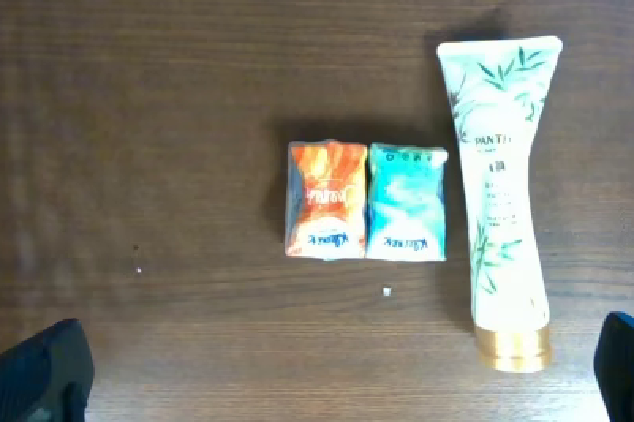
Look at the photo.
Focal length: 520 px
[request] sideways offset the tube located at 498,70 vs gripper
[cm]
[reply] 9.5 centimetres right to line up with the tube located at 498,70.
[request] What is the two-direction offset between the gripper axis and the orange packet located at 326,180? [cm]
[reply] The alignment correction needed for the orange packet located at 326,180 in the end effector's frame is 1.3 centimetres left and 8.2 centimetres down.
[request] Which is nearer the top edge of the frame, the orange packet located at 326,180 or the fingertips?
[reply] The orange packet located at 326,180 is closer to the top edge than the fingertips.
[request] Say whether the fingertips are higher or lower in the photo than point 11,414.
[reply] In the photo, the fingertips appear higher than point 11,414.
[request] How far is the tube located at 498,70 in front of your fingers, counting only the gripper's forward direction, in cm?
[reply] Around 24.6 centimetres forward.
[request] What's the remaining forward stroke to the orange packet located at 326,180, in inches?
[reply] That'd be 8.6 inches.
